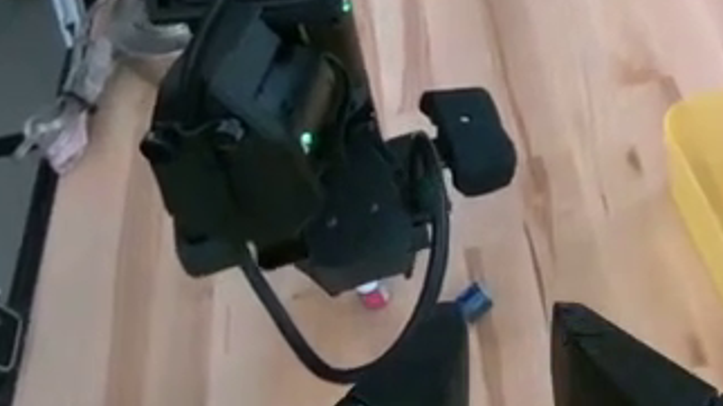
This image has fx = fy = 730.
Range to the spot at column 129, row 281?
0.552 m
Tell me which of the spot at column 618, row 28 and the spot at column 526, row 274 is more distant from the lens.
the spot at column 618, row 28
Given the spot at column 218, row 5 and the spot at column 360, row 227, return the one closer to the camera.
the spot at column 218, row 5
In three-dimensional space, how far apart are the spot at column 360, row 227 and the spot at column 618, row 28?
0.342 m
